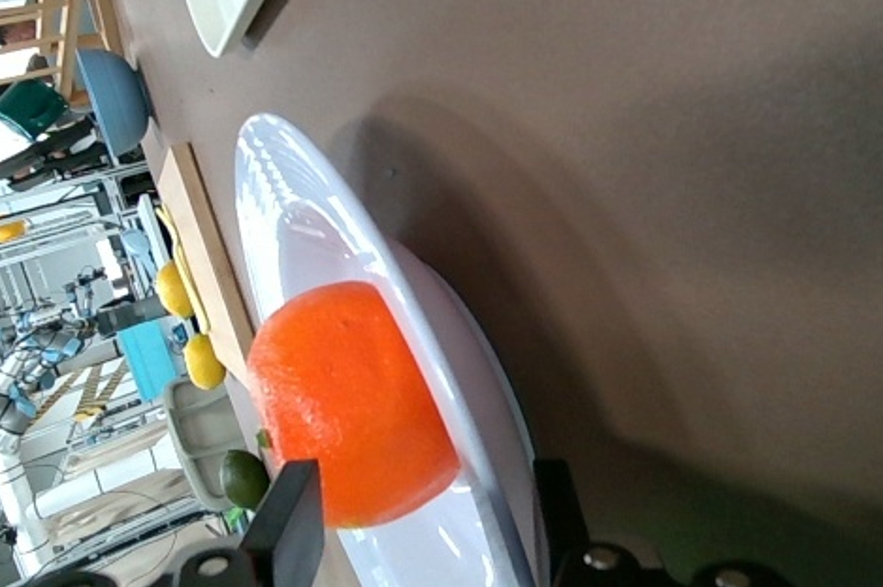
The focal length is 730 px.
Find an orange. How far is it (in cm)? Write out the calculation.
Pixel: (341, 394)
Edge pixels: (294, 298), (396, 516)
Span in the image = sqrt((396 - 294)^2 + (516 - 298)^2) = 241 px
True span ≈ 6.7 cm
Distance = focal length * true span / span in the image = 730 * 6.7 / 241 = 20.3 cm
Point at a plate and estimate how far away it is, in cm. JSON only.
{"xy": [445, 572], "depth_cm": 25.9}
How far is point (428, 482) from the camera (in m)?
0.20
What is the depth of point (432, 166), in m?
0.20
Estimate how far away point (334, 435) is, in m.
0.19
